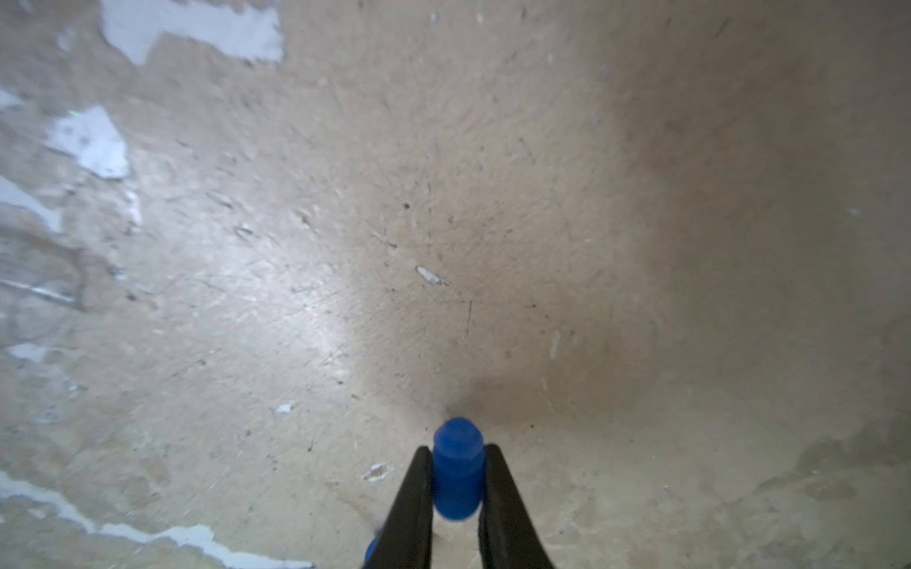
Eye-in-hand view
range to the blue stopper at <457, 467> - 3.2 inches
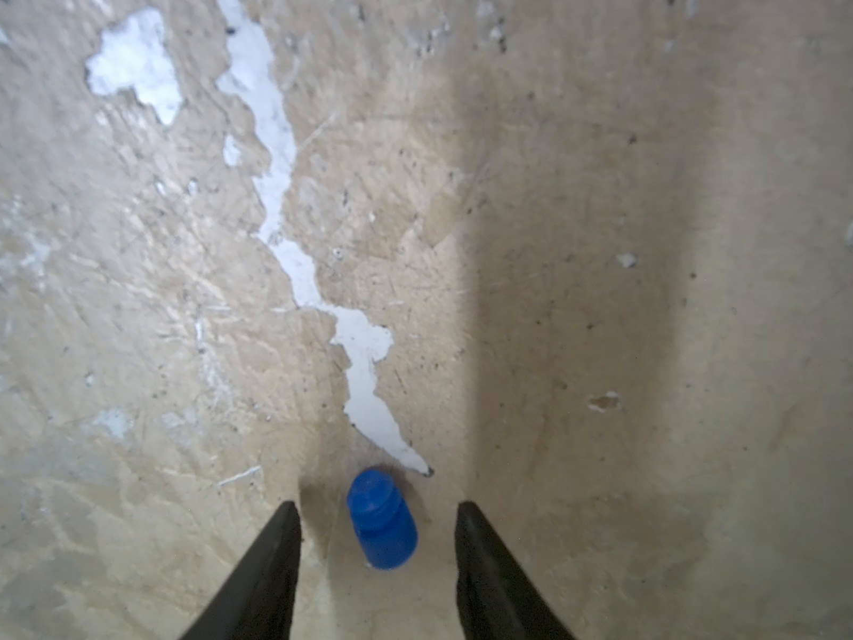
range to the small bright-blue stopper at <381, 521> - 3.6 inches
